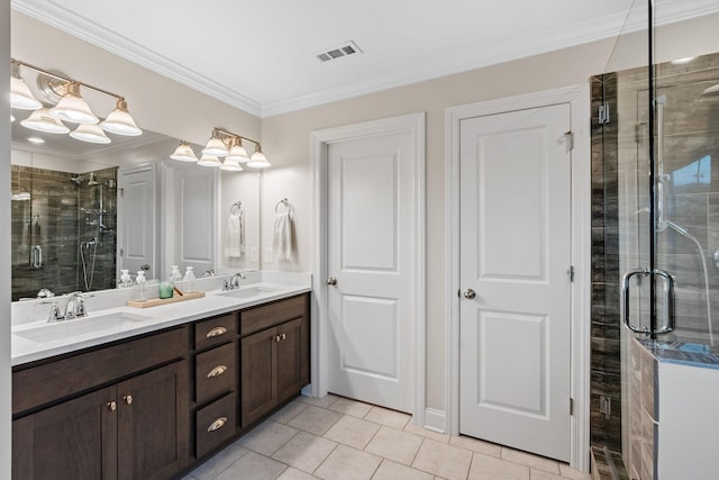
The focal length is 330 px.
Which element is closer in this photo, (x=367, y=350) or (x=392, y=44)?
(x=392, y=44)

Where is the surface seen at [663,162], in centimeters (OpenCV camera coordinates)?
(125, -32, 137)

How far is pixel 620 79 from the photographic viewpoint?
5.37ft

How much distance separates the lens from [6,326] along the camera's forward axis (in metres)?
0.82

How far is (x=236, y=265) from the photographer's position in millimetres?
2748

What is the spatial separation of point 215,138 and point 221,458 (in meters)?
2.07

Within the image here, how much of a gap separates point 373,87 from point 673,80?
1631mm

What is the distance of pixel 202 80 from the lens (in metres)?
2.37

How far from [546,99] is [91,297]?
2.79 metres

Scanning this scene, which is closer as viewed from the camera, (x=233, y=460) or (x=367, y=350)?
(x=233, y=460)

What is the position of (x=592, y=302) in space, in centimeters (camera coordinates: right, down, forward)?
(126, 34, 180)

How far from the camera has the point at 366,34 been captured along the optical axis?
6.13 feet

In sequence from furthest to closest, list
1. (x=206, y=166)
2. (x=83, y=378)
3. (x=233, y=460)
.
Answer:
(x=206, y=166), (x=233, y=460), (x=83, y=378)

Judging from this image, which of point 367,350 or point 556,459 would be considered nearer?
point 556,459

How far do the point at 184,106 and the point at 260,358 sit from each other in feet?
5.91

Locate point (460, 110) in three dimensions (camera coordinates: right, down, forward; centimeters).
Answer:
(64, -82, 212)

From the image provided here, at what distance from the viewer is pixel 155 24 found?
1765 mm

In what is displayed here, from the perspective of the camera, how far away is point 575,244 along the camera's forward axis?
1842 millimetres

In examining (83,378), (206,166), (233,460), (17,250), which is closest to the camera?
(83,378)

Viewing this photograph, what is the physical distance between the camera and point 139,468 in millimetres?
1488

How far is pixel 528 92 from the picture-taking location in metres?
1.95

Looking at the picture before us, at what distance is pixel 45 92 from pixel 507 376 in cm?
291

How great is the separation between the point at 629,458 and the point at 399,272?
1488 mm
